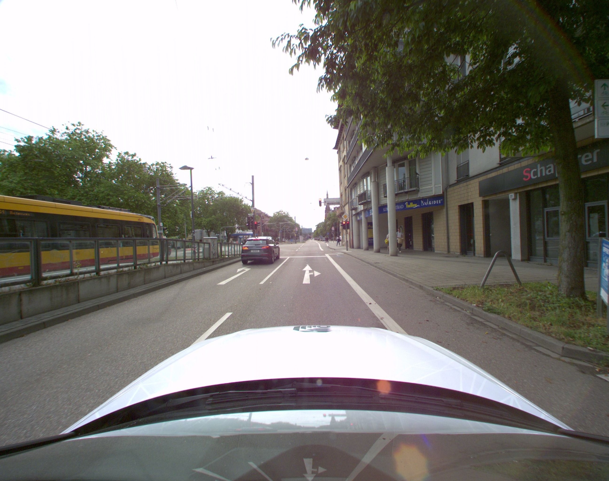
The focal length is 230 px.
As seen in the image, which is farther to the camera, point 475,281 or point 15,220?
point 15,220

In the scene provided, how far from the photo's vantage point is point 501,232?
11.8m

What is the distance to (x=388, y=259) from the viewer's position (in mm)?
12789

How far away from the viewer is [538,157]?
435 cm

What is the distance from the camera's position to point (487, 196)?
1145cm

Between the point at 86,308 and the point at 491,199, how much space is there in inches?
635

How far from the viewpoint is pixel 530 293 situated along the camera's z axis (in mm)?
4414

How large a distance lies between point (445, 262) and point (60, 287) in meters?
12.9

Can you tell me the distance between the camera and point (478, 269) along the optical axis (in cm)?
832

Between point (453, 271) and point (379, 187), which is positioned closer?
point (453, 271)

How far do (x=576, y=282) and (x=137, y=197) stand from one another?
46163 millimetres

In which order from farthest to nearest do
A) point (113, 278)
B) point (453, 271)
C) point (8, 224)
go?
point (8, 224), point (453, 271), point (113, 278)

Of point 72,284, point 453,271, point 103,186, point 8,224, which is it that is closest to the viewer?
point 72,284

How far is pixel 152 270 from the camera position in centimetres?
749

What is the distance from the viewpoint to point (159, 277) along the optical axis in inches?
309

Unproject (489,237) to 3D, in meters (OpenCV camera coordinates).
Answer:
(9.36, -0.09, 11.76)

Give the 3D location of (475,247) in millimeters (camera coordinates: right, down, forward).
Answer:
(9135, 468, 12448)

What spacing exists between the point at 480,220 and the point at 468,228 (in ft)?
6.98

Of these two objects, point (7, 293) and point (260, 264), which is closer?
point (7, 293)

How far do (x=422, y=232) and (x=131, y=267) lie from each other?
18.5 metres

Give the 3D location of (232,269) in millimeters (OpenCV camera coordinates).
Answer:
(-3864, 1502, 11562)

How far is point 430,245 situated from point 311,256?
31.8ft

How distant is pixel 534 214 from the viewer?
987 cm
